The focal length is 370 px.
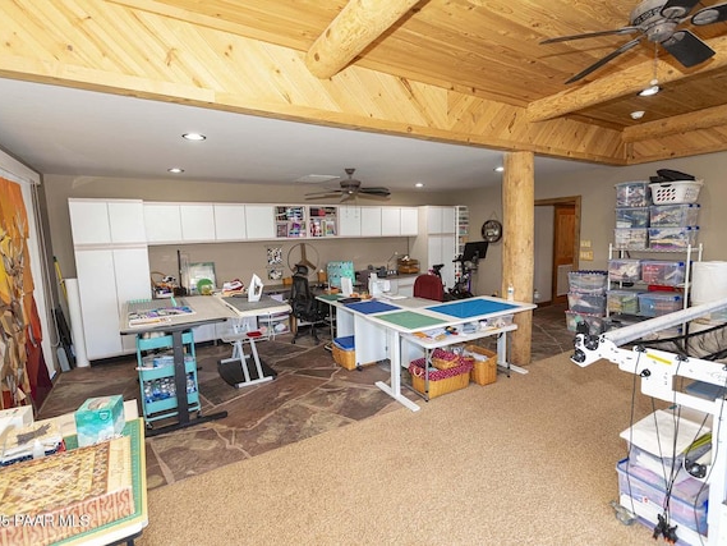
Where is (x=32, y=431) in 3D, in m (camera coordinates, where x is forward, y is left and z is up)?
(1.53, 1.35, -0.65)

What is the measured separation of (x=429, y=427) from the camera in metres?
2.99

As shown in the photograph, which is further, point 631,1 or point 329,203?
point 329,203

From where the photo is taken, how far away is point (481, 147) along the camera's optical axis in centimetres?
367

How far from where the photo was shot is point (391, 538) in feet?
6.38

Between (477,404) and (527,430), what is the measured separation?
52 cm

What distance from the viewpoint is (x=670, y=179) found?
14.4 ft

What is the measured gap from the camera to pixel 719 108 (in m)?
3.75

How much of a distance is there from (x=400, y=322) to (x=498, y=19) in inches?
91.9

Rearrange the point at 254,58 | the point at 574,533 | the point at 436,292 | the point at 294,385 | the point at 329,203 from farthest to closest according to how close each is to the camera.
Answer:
the point at 329,203, the point at 436,292, the point at 294,385, the point at 254,58, the point at 574,533

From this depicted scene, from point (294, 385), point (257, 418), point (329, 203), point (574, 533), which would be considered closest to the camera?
point (574, 533)

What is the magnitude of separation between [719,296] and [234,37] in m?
5.35

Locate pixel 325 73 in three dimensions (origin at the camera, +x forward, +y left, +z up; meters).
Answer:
(2.44, 0.25, 1.32)

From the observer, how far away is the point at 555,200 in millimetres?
6092

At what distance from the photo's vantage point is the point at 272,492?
232 cm

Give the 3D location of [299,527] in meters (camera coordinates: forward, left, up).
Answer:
(2.04, 0.35, -1.40)

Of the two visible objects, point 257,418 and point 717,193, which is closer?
point 257,418

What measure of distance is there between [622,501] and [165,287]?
556cm

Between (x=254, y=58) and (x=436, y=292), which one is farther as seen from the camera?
(x=436, y=292)

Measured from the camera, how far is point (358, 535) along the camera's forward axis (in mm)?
1974

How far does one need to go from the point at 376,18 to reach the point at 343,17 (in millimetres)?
267

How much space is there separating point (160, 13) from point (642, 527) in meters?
3.80

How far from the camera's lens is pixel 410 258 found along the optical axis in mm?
7494
